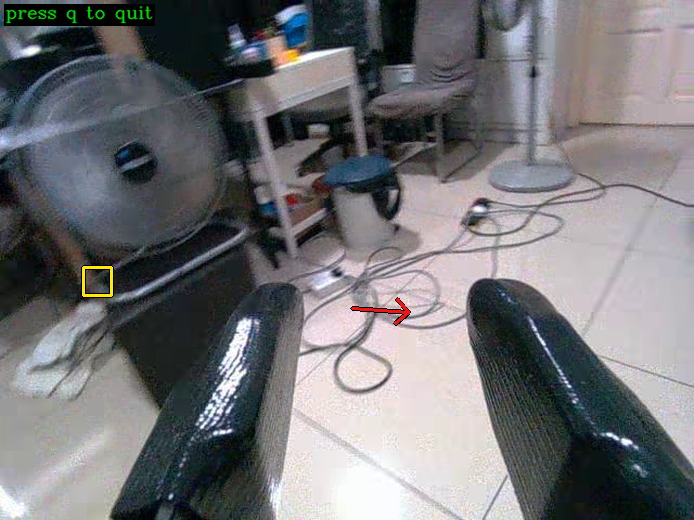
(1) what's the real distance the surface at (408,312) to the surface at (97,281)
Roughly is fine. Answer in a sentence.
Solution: I get 32 inches.
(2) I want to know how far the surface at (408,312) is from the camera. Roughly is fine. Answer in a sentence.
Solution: The surface at (408,312) sits about 51 inches away.
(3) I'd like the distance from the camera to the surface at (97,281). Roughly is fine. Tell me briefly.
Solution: About 43 inches from the camera.
